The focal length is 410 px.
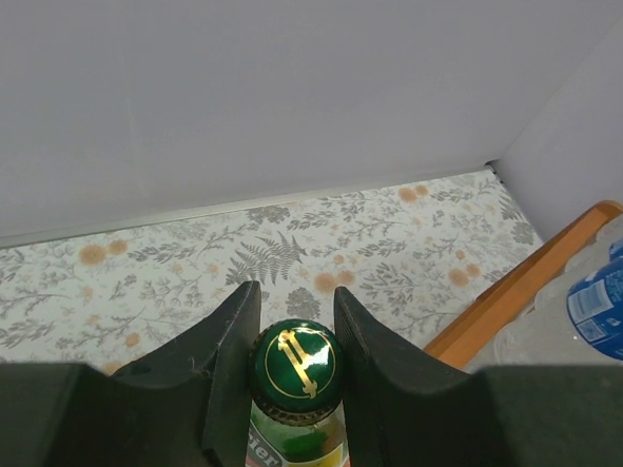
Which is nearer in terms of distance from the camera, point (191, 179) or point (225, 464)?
point (225, 464)

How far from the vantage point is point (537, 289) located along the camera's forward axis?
17.01 inches

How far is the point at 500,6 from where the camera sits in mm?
630

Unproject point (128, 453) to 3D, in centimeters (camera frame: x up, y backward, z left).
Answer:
(-2.3, -4.1, 1.9)

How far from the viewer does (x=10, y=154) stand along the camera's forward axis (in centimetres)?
54.1

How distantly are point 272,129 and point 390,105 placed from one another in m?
0.213

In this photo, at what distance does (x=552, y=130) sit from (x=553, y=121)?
17 mm

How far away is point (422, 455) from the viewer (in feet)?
0.150

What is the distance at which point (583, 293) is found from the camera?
298 mm

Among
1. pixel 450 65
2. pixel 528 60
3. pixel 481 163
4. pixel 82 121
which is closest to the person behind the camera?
pixel 82 121

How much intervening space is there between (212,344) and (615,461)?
0.239 feet

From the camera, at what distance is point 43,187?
1.981 feet

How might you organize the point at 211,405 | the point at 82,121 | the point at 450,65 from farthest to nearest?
the point at 450,65, the point at 82,121, the point at 211,405

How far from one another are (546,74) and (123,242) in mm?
838

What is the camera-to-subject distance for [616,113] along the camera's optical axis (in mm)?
766

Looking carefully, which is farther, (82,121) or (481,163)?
(481,163)

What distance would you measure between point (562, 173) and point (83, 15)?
2.925ft

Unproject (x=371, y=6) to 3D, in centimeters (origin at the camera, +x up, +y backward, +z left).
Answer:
(30.1, -55.4, -8.0)

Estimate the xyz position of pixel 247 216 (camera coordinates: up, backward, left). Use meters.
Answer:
(0.031, -0.762, 0.119)

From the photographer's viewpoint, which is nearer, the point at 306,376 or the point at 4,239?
the point at 306,376

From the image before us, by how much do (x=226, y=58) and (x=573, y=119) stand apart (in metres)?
0.700

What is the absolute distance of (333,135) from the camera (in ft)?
2.413

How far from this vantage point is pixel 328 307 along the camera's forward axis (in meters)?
0.694
